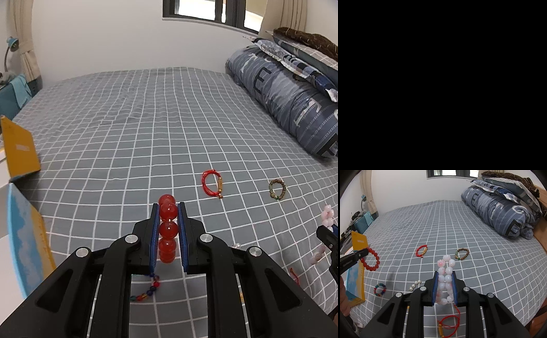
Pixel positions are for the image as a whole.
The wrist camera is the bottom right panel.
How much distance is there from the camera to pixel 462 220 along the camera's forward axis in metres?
0.590

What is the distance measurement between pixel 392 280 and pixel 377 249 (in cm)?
30.9

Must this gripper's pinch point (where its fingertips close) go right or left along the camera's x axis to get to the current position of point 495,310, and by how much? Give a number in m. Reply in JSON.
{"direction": "right", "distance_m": 0.038}

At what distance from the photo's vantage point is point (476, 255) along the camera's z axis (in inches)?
12.31

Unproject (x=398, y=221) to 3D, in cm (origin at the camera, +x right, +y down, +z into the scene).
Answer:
(-51.1, -35.1, 69.0)

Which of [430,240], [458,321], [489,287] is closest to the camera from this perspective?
[458,321]

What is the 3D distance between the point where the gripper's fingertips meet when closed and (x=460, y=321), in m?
0.149

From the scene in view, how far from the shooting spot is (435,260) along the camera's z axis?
1.013 feet

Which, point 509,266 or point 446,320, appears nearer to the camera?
point 446,320

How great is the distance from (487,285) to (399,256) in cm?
38.2

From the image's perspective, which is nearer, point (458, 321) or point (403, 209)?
point (458, 321)

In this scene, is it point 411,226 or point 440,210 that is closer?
point 411,226

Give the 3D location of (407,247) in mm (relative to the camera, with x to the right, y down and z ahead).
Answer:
(-195, -35, 376)

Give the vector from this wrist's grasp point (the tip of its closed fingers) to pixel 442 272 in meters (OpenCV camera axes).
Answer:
(-0.006, -0.010, -0.017)

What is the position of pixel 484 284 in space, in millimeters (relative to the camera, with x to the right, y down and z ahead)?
(128, 100, 226)

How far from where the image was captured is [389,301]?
4.8cm

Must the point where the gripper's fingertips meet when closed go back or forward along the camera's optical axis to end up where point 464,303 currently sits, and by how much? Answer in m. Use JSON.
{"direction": "back", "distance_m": 0.069}

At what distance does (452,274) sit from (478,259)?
0.740ft

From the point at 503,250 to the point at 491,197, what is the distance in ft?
1.415

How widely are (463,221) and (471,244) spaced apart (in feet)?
0.972

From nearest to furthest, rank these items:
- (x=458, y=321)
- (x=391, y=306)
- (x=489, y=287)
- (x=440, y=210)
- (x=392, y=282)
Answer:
1. (x=391, y=306)
2. (x=458, y=321)
3. (x=489, y=287)
4. (x=392, y=282)
5. (x=440, y=210)

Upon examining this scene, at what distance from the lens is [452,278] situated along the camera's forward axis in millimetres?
99

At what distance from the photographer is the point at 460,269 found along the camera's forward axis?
27.6 centimetres

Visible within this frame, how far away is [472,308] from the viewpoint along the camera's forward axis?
4.8 centimetres

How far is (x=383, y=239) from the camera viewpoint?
0.470 meters

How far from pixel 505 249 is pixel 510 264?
3.70 inches

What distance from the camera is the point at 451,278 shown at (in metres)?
0.108
